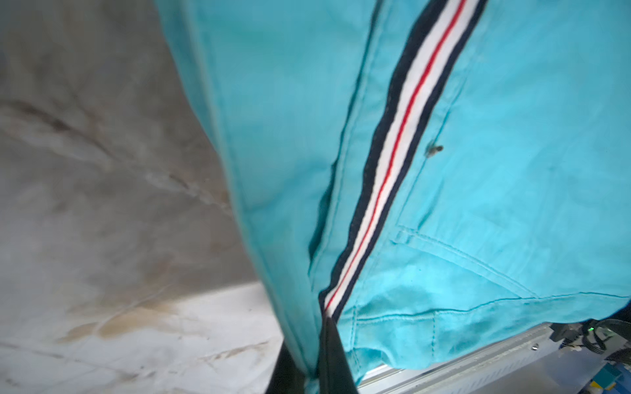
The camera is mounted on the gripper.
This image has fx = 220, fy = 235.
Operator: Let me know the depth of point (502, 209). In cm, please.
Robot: 11.5 centimetres
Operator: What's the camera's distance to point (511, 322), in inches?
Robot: 7.0 inches
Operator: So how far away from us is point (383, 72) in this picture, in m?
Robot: 0.069 metres
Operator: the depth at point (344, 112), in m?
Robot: 0.072 metres
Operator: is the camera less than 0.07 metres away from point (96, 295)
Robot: no
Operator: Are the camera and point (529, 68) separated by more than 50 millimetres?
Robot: yes
